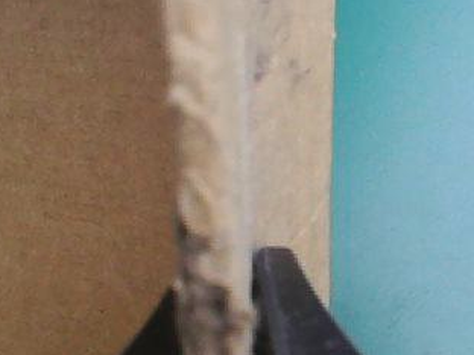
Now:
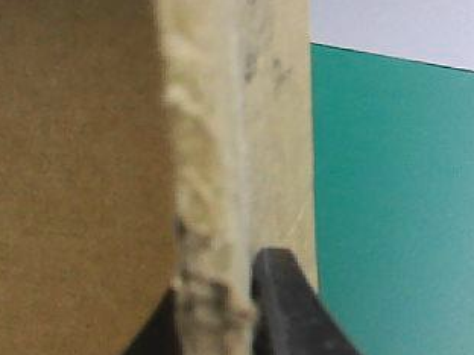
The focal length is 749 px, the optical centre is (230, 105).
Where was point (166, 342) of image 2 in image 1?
on the gripper
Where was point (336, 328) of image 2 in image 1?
on the gripper
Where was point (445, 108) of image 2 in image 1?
out of view
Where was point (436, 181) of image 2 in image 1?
[448, 0]
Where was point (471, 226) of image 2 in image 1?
out of view
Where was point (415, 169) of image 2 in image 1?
out of view
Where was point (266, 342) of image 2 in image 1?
on the gripper
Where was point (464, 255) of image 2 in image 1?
out of view
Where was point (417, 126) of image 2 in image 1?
out of view
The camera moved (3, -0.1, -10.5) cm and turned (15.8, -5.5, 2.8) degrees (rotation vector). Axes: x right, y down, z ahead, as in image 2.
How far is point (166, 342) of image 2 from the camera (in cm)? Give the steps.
In image 1: it moves with the camera, so can't triangulate
Depth by eye ≈ 8.9 cm
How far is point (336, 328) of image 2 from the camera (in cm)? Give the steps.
In image 1: it moves with the camera, so can't triangulate
Depth by eye ≈ 9.3 cm
